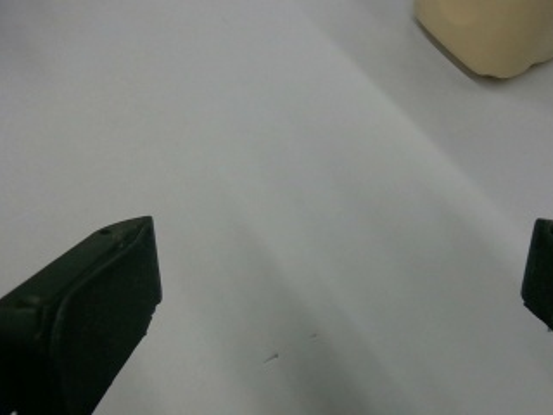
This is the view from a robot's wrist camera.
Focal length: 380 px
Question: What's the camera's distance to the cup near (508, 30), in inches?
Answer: Its depth is about 6.6 in.

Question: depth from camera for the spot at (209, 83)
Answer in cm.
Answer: About 21.9 cm.

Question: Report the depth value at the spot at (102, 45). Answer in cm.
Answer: It's 24.0 cm away.

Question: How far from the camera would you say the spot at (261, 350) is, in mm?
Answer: Somewhere near 154 mm.

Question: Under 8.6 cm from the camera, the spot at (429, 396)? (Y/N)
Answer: N

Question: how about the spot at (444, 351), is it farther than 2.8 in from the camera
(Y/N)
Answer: Y

